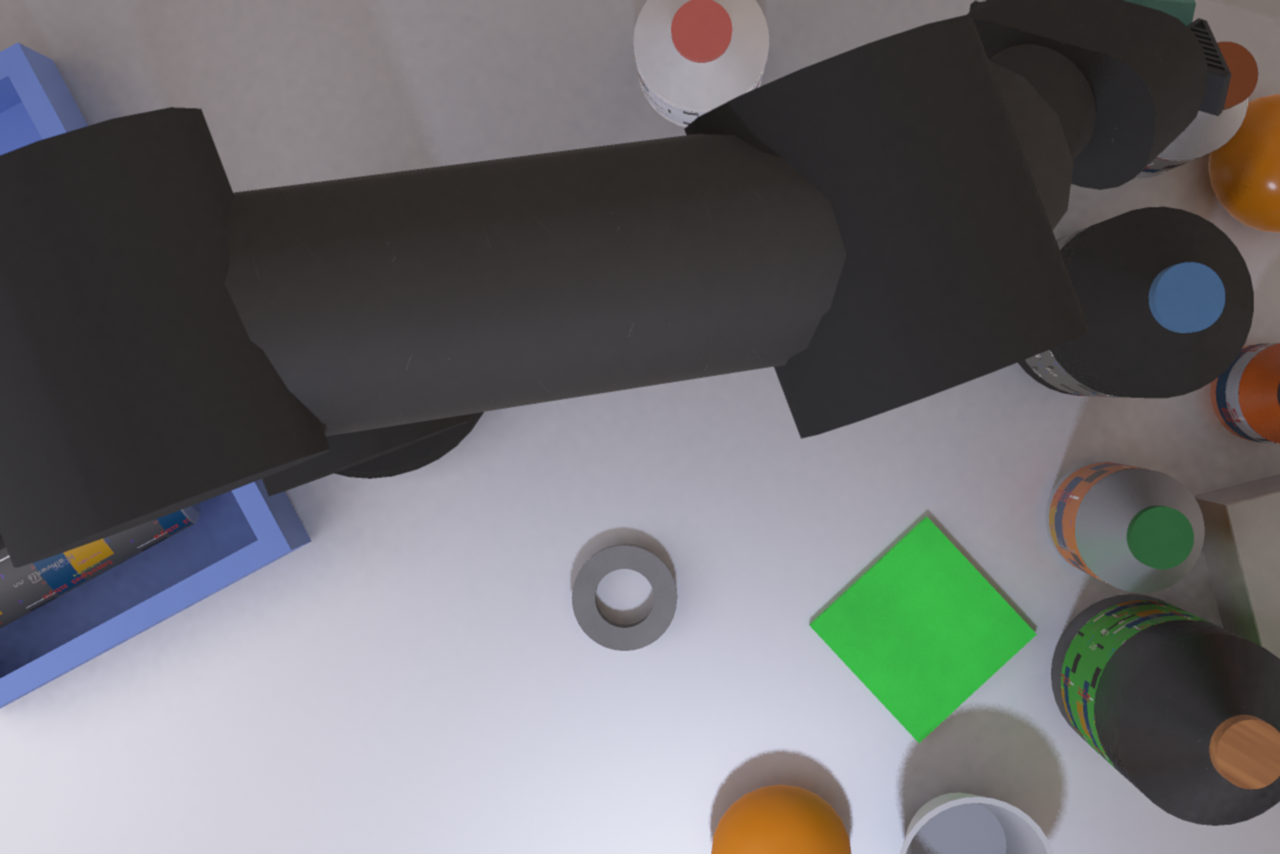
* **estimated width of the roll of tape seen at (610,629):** 0.06 m
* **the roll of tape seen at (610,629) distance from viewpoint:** 1.43 m
